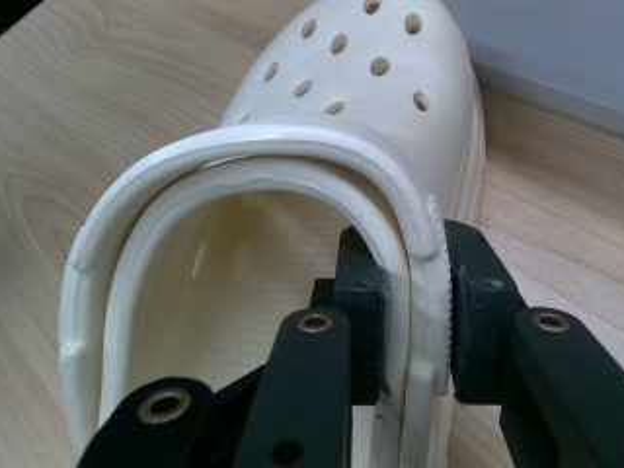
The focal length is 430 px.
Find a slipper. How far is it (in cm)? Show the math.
Position in the image: (344, 147)
Edges: (88, 219), (442, 234)
Size in the image = sqrt((442 - 88)**2 + (234 - 219)**2) = 354 px
Actual size ~ 7.0 cm
Distance = focal length * actual size / size in the image = 430 * 7.0 / 354 = 8.5 cm
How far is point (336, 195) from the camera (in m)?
0.083
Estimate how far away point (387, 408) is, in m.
0.083
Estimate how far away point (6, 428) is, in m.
0.183
